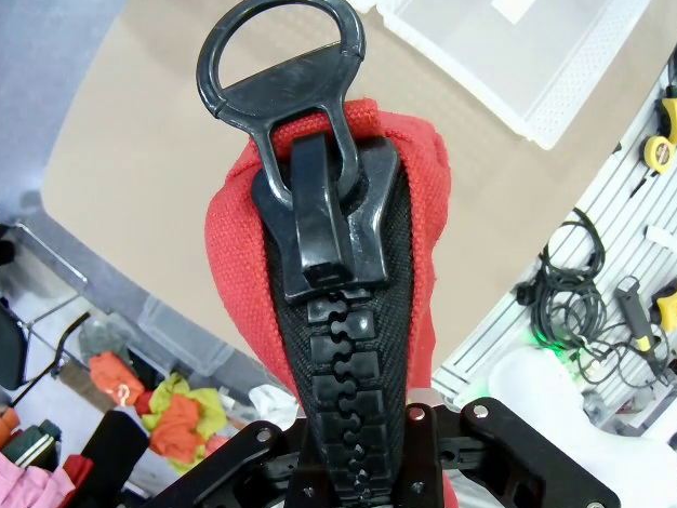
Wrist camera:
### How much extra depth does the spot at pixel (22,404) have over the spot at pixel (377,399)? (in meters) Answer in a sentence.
Depth difference is 1.677 meters.

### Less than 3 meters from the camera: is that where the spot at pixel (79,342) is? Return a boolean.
True

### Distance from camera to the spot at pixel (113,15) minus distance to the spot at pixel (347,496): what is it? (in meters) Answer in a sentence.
The spot at pixel (113,15) sits 1.055 meters further back.

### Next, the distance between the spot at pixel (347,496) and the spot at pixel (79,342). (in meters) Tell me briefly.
Roughly 1.786 meters.

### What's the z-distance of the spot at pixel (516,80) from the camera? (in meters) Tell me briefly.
Estimated at 0.382 meters.

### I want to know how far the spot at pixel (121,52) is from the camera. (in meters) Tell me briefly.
About 0.376 meters.

